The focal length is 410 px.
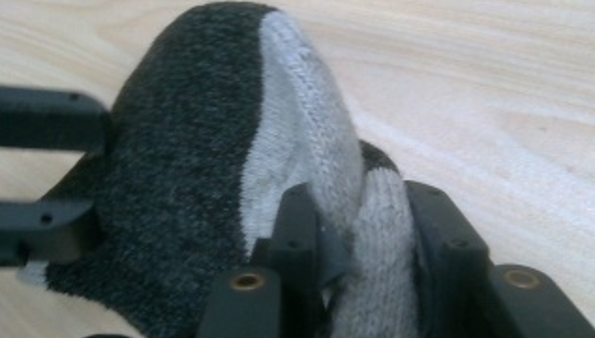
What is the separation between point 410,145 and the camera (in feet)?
0.528

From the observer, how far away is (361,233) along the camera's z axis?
8.8cm

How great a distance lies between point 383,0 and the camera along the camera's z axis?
0.598 feet

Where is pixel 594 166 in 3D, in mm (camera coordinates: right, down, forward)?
(101, -1, 132)

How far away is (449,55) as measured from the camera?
0.164 meters

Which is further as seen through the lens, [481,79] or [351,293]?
[481,79]

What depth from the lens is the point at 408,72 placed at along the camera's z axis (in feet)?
0.556

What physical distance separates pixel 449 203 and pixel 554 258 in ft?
0.231

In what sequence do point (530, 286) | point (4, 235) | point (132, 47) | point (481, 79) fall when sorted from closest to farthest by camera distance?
point (530, 286) → point (4, 235) → point (481, 79) → point (132, 47)

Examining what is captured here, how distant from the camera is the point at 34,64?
28.3cm

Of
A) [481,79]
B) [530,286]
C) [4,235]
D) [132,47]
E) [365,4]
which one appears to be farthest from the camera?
[132,47]

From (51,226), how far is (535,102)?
170mm

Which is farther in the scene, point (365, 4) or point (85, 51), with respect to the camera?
point (85, 51)

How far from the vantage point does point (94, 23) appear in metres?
0.267

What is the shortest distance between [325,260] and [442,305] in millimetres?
24

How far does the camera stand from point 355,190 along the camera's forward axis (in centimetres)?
9.5

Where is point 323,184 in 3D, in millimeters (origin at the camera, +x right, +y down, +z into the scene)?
(6, 4, 94)

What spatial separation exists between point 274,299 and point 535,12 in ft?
0.506

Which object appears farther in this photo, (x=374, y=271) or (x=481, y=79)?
(x=481, y=79)

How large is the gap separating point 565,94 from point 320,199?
0.358ft

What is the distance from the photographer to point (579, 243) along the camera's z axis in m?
0.128

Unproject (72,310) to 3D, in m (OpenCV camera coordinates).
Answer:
(-0.114, 0.072, 0.211)

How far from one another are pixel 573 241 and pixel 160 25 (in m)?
0.229
